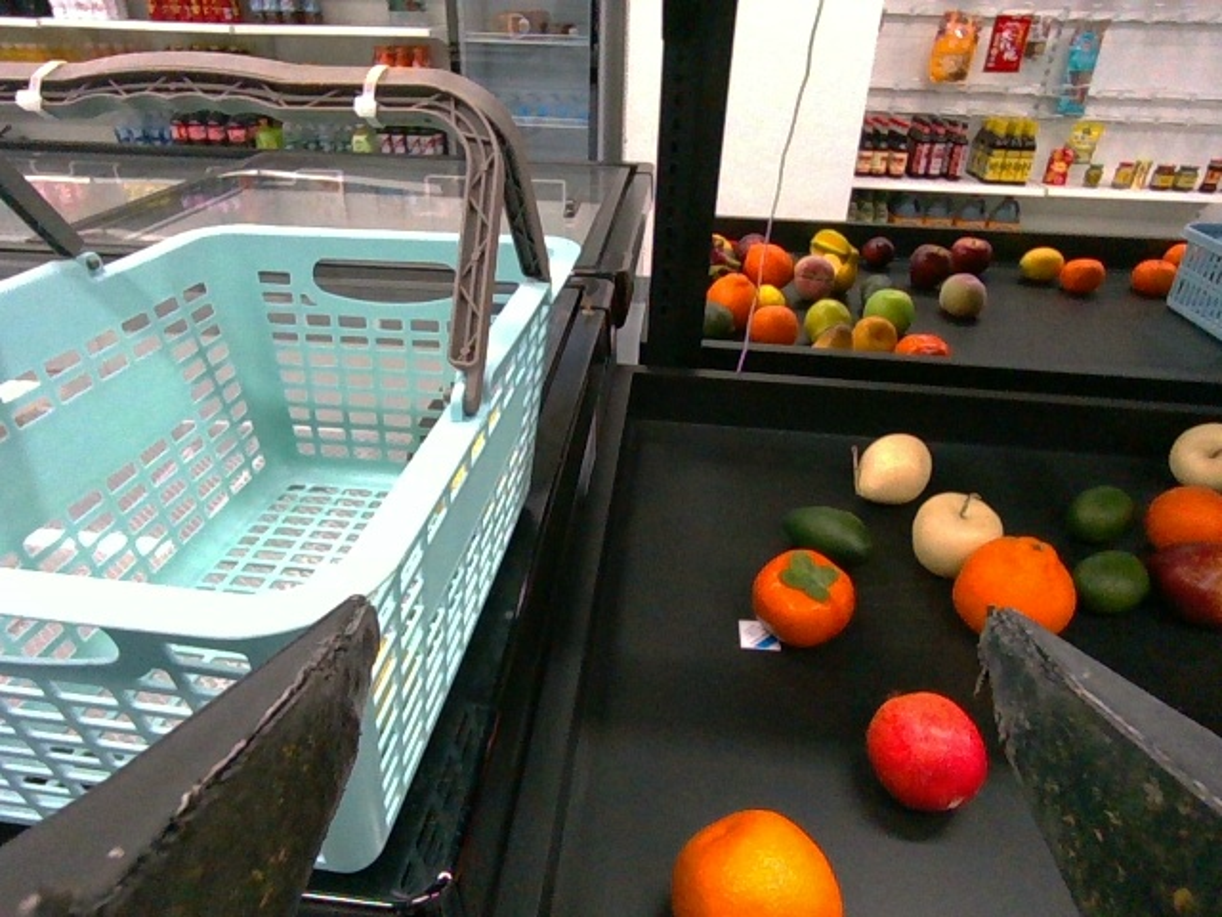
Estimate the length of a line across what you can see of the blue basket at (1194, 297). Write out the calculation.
Actual size ≈ 18.5 cm
Edge pixels: (1195, 224), (1195, 323)
Size in pixels = 323 − 224 = 99 px
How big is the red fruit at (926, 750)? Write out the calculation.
Actual size ≈ 7.5 cm
Edge pixels: (883, 780), (973, 720)
Size in pixels = √((973 − 883)² + (780 − 720)²) = 108 px
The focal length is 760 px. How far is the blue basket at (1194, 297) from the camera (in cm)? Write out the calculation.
Distance from the camera = focal length × actual size / size in pixels = 760 × 18.5 / 99 = 142.0 cm
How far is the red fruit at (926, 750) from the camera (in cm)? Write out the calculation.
Distance from the camera = focal length × actual size / size in pixels = 760 × 7.5 / 108 = 52.8 cm
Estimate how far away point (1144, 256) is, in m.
1.641
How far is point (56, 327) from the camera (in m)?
0.404
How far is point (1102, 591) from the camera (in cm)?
70.3
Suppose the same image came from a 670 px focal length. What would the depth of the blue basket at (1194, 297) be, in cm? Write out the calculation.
Distance from the camera = focal length × actual size / size in pixels = 670 × 18.5 / 99 = 125.2 cm
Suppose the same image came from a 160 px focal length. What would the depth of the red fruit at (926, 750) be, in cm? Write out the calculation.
Distance from the camera = focal length × actual size / size in pixels = 160 × 7.5 / 108 = 11.1 cm
